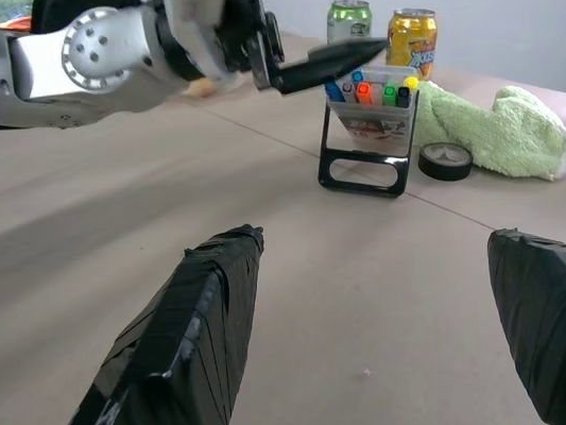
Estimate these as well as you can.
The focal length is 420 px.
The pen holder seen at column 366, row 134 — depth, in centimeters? 38.6 centimeters.
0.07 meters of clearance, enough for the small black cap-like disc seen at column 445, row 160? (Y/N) Y.
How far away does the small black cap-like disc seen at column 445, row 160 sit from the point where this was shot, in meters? 0.375 meters.
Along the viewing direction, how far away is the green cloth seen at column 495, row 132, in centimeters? 37.7 centimeters.
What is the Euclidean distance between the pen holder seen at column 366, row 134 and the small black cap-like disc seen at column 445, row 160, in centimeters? 7.5 centimeters.
